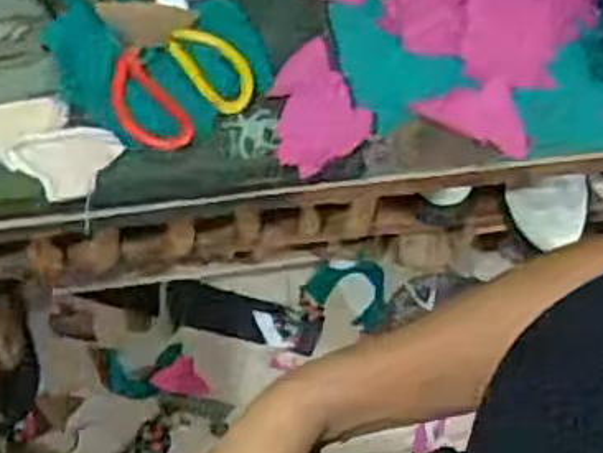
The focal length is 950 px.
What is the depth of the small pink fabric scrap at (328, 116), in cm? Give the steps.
Edge pixels: (289, 57), (350, 155)
Actual size ~ 10.4 cm
Apparent size = sqrt((350 - 289)**2 + (155 - 57)**2) = 115 px
Distance = focal length * actual size / apparent size = 950 * 10.4 / 115 = 85.9 cm
